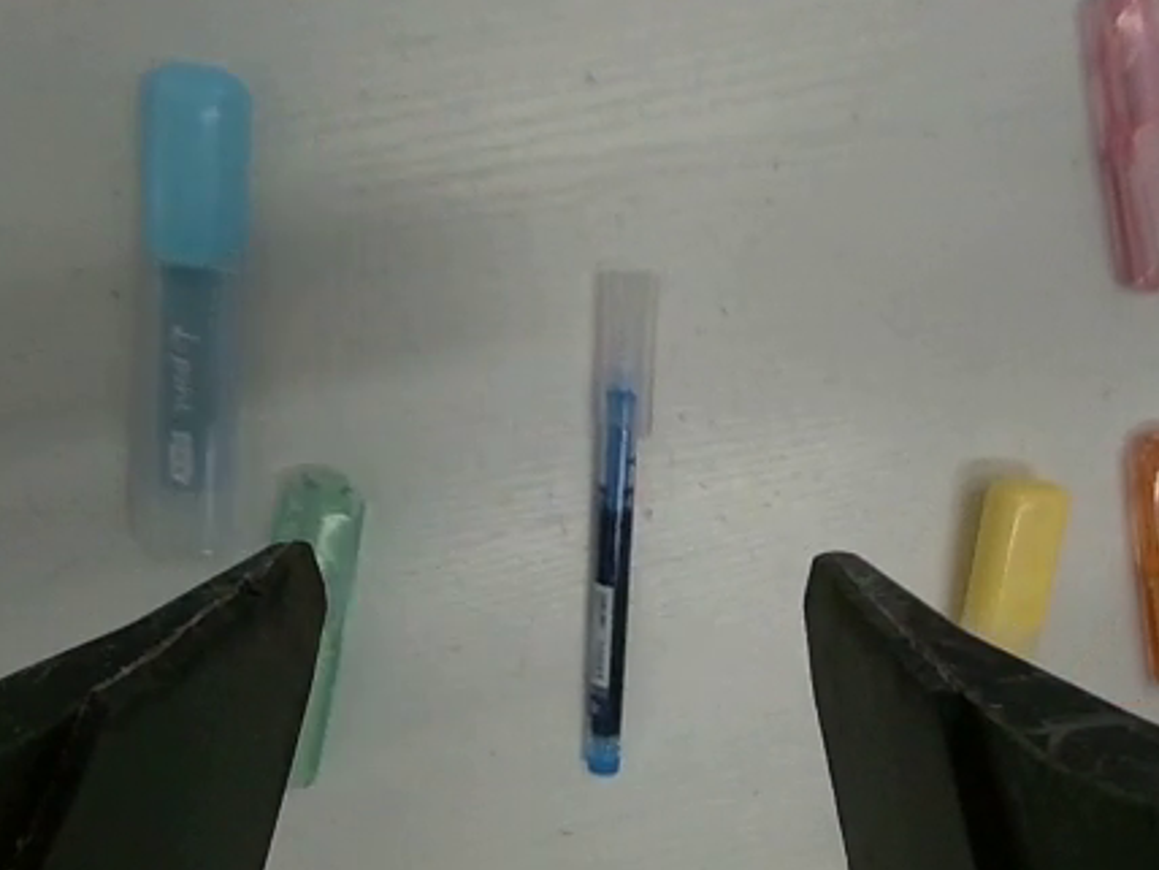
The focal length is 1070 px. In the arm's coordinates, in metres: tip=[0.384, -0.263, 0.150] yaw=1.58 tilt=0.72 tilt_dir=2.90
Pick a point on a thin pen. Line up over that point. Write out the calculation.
Thin pen: pixel (613, 527)
Going straight down, the gripper lands at: (469, 418)
Offset right in the image ≈ 0.038 m
Offset up in the image ≈ -0.029 m
Image right, in the arm's axes = (cos(yaw), sin(yaw)) = (cos(1.58), sin(1.58)) = (-0.009, 1.000)
Image up, in the arm's axes = (-sin(yaw), cos(yaw)) = (-1.000, -0.009)
Move = offset right * image right + offset up * image up = 0.038 * (-0.009, 1.000) + (-0.029) * (-1.000, -0.009) = (0.029, 0.038) m
New position = tip + move = (0.384, -0.263) + (0.029, 0.038) = (0.413, -0.225) m
Distance to move = sqrt(0.029^2 + 0.038^2) = 0.048 m
Lined up to begin with (within 0.02 m)? 0.048 >= 0.02, so no
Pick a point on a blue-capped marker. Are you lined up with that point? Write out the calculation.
Blue-capped marker: pixel (188, 291)
Going straight down, the gripper lands at: (469, 418)
Offset right in the image ≈ -0.067 m
Offset up in the image ≈ 0.035 m
Image right, in the arm's axes = (cos(yaw), sin(yaw)) = (cos(1.58), sin(1.58)) = (-0.009, 1.000)
Image up, in the arm's axes = (-sin(yaw), cos(yaw)) = (-1.000, -0.009)
Move = offset right * image right + offset up * image up = -0.067 * (-0.009, 1.000) + 0.035 * (-1.000, -0.009) = (-0.034, -0.067) m
New position = tip + move = (0.384, -0.263) + (-0.034, -0.067) = (0.350, -0.330) m
Distance to move = sqrt((-0.034)^2 + (-0.067)^2) = 0.075 m
Lined up (within 0.02 m)? 0.075 >= 0.02, so no
